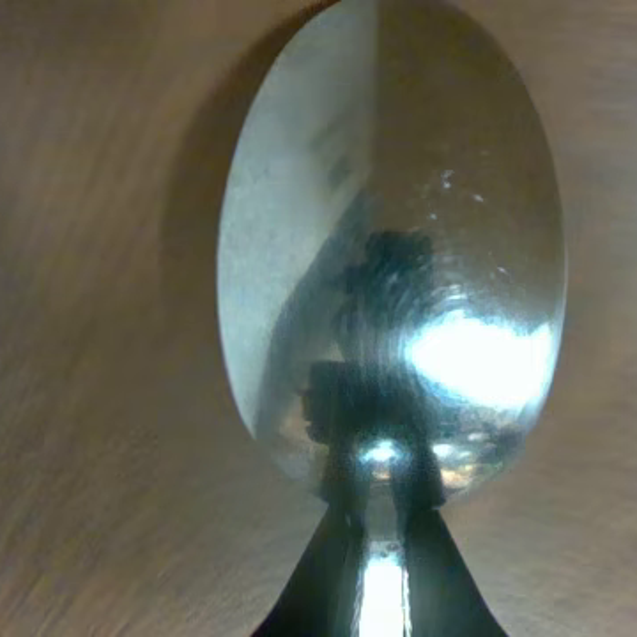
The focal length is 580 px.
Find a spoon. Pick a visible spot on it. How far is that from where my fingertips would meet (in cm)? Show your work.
Where the fingertips would meet: pixel (377, 527), depth ≈ 9.5 cm
Spoon: pixel (393, 239), depth ≈ 7.7 cm
Ahead = object depth - fingertip depth = 7.7 - 9.5 = -1.8 cm
Right of the fingertips ≈ 0.2 cm
Down from the fingertips ≈ -4.5 cm
Straight-line distance = √(ahead² + right² + down²) = √((-1.8)² + 0.2² + (-4.5)²) = 4.9 cm
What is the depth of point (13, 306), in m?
0.094
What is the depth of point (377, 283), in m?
0.079
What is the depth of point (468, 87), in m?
0.072
